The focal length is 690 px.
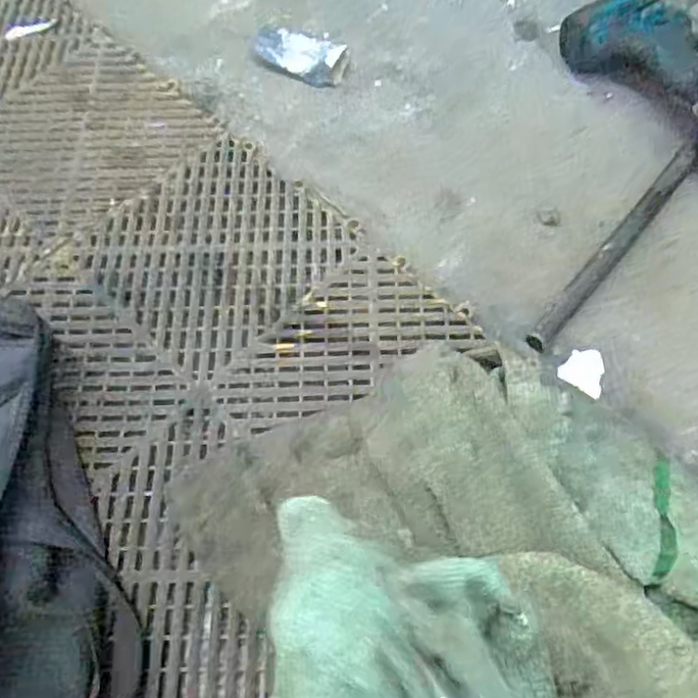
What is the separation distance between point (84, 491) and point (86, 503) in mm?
12

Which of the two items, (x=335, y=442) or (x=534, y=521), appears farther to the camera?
(x=335, y=442)

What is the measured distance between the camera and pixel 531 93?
2.291 ft

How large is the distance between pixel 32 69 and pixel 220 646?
59.9cm

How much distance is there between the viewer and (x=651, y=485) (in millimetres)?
439

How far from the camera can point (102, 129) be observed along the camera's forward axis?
0.677m

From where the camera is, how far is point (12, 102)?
2.273 feet

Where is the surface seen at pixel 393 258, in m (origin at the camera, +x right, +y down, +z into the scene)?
(0.039, -0.079, 0.602)

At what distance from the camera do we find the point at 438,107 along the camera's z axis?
0.694m

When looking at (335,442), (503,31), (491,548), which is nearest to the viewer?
(491,548)

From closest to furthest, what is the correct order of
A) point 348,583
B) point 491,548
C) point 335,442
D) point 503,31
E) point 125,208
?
point 348,583, point 491,548, point 335,442, point 125,208, point 503,31

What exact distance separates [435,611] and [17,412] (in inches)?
12.82

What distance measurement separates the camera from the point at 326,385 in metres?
0.555

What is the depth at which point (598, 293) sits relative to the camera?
0.582m

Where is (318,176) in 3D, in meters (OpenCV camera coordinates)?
(-0.028, -0.164, 0.650)

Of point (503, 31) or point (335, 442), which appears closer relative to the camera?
point (335, 442)

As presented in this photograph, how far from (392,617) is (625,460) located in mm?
217

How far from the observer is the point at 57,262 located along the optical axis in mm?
605

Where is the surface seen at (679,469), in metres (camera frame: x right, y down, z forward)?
(0.247, 0.090, 0.514)

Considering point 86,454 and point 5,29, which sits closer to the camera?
point 86,454

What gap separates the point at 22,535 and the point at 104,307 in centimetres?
20.6

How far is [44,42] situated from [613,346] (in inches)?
25.63

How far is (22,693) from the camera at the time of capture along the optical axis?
0.421 metres
